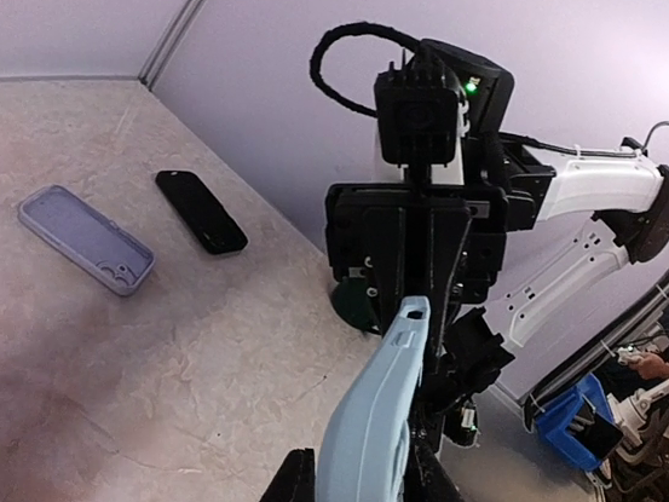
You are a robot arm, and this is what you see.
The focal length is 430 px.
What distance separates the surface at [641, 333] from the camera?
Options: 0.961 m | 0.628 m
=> 0.628 m
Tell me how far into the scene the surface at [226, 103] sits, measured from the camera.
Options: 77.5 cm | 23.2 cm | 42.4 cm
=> 77.5 cm
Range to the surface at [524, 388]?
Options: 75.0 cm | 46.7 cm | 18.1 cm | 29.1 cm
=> 75.0 cm
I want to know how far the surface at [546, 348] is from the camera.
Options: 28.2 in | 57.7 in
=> 28.2 in
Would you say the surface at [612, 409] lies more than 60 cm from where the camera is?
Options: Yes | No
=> Yes
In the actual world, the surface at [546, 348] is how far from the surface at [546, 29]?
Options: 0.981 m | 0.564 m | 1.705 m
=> 0.564 m
